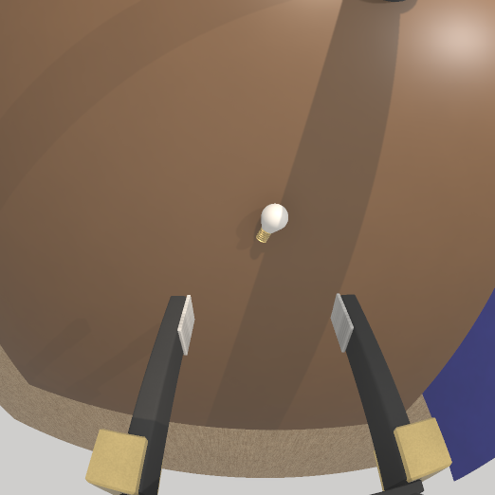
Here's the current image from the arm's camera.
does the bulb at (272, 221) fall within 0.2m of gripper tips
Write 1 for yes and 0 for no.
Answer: 1
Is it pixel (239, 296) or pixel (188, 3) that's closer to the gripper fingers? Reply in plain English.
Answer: Between pixel (239, 296) and pixel (188, 3), the end effector is closest to pixel (239, 296).
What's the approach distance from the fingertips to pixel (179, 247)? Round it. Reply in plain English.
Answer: Depth-wise, along the approach, pixel (179, 247) lies in front of the fingers by 0.12m.
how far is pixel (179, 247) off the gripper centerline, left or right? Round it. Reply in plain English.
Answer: Compared with the fingertips, pixel (179, 247) sits off to the side by 0.09m to the left.
